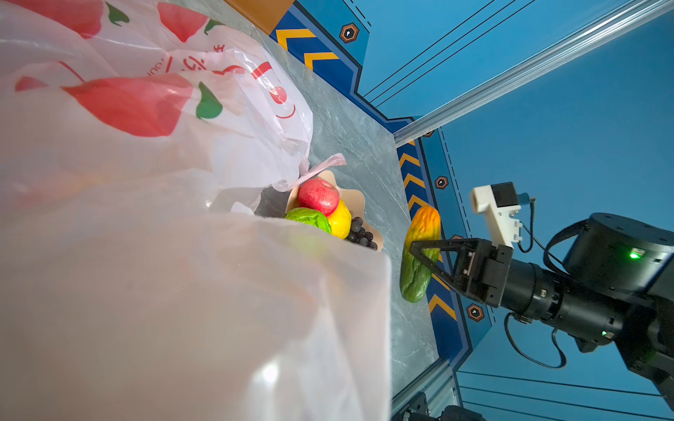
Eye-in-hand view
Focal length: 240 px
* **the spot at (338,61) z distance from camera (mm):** 618
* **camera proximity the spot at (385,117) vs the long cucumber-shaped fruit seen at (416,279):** long cucumber-shaped fruit seen at (416,279)
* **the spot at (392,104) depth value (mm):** 787
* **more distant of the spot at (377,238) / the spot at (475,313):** spot at (475,313)
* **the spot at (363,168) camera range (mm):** 654
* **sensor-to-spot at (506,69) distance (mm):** 700
